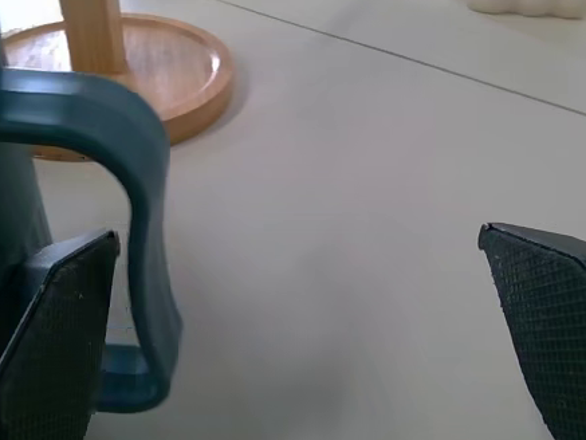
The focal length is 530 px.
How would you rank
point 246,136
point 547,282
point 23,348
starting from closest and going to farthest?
point 23,348
point 547,282
point 246,136

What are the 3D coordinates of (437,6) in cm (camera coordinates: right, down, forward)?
(9.9, -14.8, 37.2)

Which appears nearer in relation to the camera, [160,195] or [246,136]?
[160,195]

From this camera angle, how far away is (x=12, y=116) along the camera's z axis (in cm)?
6.6

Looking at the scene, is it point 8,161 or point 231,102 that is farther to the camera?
point 231,102

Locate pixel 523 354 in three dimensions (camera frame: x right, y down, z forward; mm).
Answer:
(37, 22, 89)

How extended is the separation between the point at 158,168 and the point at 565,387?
6.6 centimetres

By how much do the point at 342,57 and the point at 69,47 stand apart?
0.14 m

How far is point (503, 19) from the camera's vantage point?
14.24 inches

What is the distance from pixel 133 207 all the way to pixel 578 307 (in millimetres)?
63

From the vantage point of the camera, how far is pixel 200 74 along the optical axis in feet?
0.81

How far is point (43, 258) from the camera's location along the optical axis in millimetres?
75

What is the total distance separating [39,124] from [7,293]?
0.073 feet

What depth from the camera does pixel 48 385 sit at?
0.06m

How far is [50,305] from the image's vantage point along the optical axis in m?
0.07

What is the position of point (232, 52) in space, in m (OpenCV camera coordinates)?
(-0.034, -0.093, 0.293)

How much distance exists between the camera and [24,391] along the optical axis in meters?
0.06

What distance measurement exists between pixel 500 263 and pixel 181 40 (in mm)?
222

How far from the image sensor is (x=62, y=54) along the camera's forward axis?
0.24 m

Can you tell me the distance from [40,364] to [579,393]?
0.07 meters

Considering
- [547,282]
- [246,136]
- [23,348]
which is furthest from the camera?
[246,136]

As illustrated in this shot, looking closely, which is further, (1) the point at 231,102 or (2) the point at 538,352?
(1) the point at 231,102

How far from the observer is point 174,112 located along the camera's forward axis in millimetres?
218
